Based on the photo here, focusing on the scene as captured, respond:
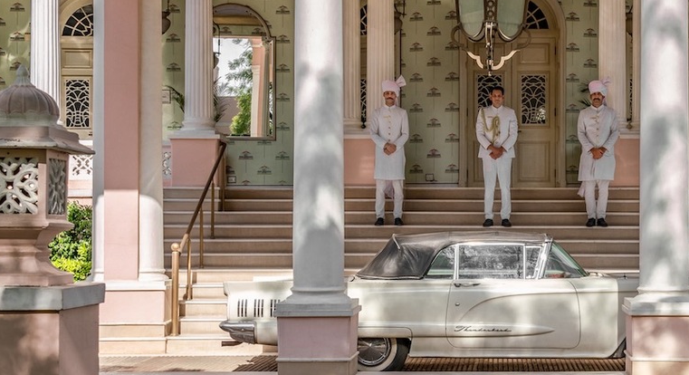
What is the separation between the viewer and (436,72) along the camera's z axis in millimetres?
20378

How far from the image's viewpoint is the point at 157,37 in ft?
44.9

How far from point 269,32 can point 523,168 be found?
556 cm

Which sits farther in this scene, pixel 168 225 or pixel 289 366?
pixel 168 225

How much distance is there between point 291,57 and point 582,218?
7874mm

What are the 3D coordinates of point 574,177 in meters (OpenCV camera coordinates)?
(4.11, -0.18, 19.63)

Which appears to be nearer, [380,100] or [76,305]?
[76,305]

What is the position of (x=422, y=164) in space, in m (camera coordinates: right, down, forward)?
(1.43, -0.42, 20.39)

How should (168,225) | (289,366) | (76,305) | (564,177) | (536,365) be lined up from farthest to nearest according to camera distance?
1. (564,177)
2. (168,225)
3. (536,365)
4. (289,366)
5. (76,305)

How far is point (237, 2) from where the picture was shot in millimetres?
21755

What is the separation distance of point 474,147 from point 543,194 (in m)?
3.26

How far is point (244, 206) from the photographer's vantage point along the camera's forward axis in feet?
55.7

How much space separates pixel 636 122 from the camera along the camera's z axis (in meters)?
16.7

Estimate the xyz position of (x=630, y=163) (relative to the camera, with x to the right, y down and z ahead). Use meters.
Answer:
(4.24, -0.37, 16.17)

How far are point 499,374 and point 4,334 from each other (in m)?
6.36

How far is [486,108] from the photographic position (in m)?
15.7

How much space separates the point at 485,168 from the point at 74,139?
39.1 feet

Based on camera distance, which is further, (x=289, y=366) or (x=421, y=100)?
(x=421, y=100)

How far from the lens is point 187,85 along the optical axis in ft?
60.1

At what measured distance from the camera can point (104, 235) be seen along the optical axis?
13383 millimetres

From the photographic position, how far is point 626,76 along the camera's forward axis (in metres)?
17.1

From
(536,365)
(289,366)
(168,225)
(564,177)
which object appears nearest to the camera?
(289,366)

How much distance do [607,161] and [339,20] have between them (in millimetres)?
6719
